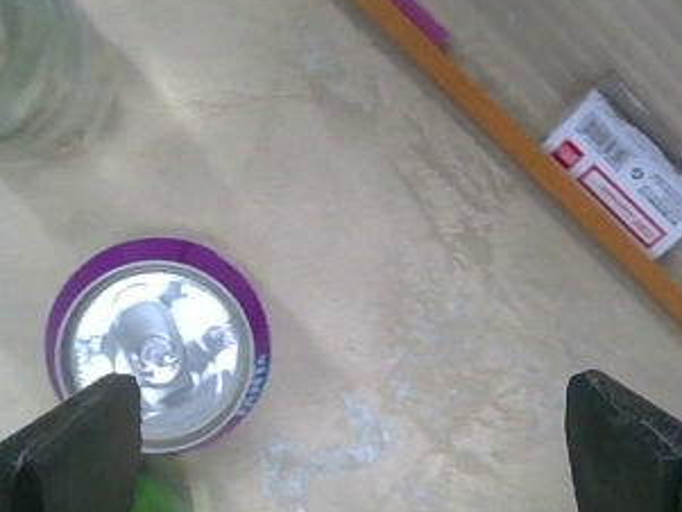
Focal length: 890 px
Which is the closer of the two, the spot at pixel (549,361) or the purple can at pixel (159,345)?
The purple can at pixel (159,345)
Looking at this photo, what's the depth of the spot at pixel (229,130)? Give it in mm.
About 360 millimeters
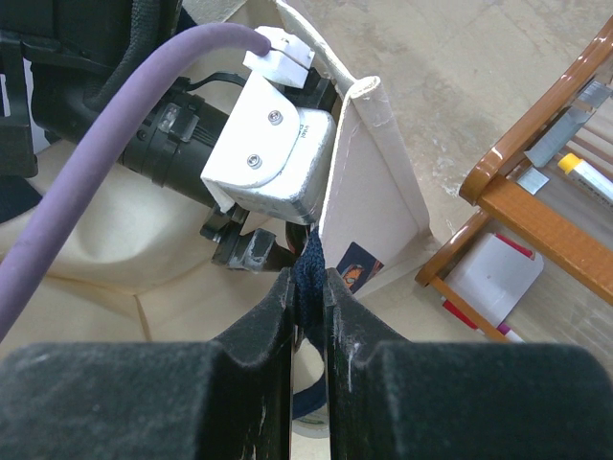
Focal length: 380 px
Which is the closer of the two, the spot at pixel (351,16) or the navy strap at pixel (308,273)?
The navy strap at pixel (308,273)
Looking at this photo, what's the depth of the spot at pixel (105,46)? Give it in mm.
About 157 millimeters
